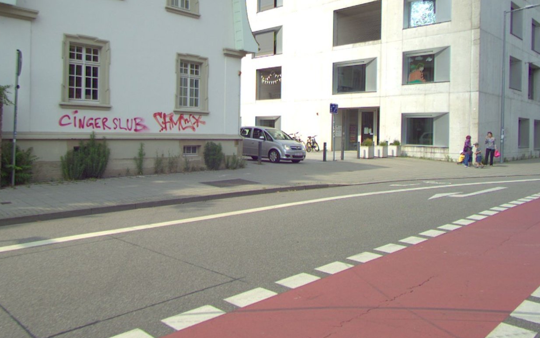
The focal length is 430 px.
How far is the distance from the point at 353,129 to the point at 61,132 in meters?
24.6

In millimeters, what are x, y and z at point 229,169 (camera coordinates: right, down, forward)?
(-1484, 12, 15492)

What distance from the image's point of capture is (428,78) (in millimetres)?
26946

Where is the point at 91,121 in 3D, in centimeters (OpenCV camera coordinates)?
(-514, -129, 1190)

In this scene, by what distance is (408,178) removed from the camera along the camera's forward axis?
16118 millimetres

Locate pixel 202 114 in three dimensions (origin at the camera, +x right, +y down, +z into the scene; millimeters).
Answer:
(-2393, -1844, 15007)

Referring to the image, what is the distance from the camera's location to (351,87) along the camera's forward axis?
107 ft

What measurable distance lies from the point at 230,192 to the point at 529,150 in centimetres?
2770

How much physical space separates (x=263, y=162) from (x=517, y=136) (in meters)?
19.2

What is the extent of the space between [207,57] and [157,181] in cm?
532

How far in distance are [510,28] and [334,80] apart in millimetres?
10588

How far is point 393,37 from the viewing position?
94.2 feet

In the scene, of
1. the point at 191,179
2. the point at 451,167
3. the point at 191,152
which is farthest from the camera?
the point at 451,167

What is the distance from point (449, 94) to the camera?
84.1ft

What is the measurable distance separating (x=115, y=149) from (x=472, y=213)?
9213mm

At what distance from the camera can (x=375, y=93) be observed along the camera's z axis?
28507 millimetres

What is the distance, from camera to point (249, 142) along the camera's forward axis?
67.1ft

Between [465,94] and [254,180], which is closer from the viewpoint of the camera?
[254,180]

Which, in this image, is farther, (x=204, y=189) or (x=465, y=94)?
(x=465, y=94)

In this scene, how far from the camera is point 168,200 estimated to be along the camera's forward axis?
31.2ft

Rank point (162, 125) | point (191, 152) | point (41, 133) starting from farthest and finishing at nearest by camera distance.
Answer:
point (191, 152) > point (162, 125) > point (41, 133)

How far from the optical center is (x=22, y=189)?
31.1ft

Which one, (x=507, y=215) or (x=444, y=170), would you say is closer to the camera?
(x=507, y=215)
